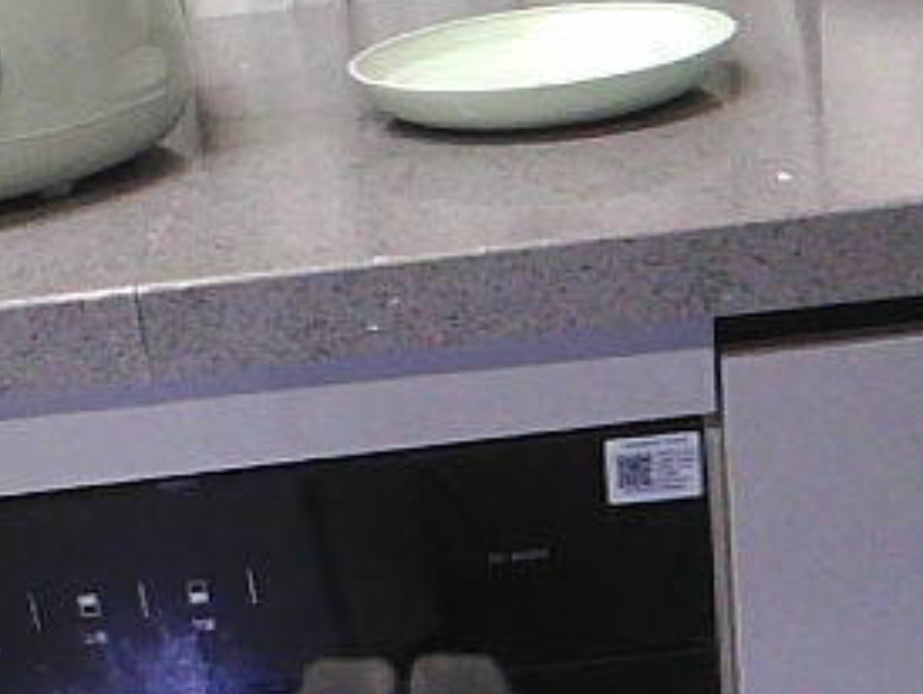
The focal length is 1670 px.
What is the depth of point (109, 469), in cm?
69.8
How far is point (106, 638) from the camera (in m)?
0.731
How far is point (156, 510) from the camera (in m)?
0.707
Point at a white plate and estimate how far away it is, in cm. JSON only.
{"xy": [490, 62], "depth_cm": 93.5}
